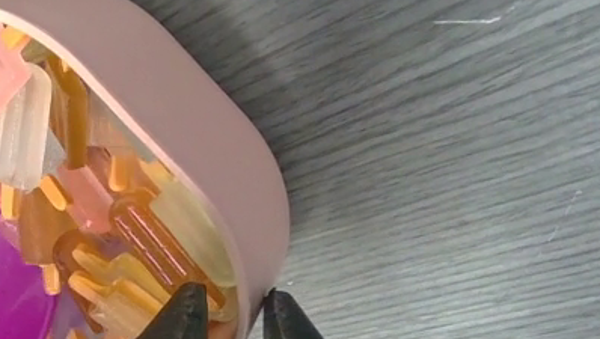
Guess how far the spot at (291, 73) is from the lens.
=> About 15.0 cm.
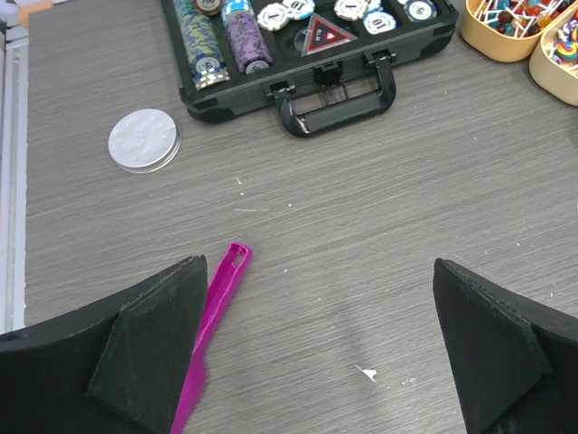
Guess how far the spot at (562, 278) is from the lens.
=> About 35.6 cm.
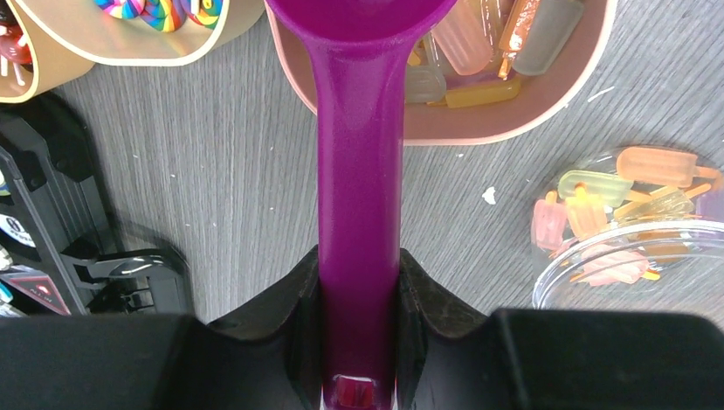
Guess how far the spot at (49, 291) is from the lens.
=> About 28.9 cm.
